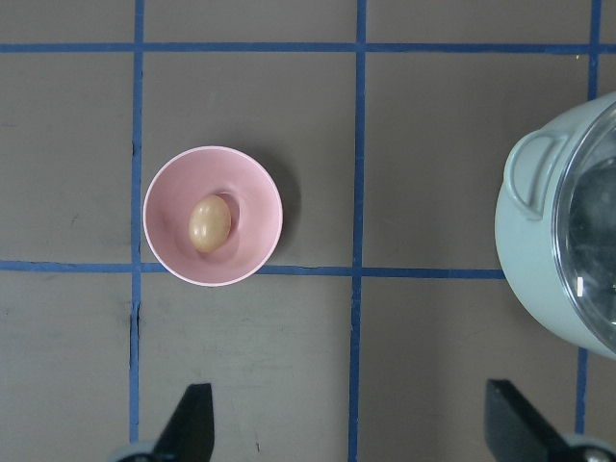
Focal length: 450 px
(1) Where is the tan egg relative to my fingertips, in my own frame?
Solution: 4.5 in left, 1.7 in up and 11.5 in forward
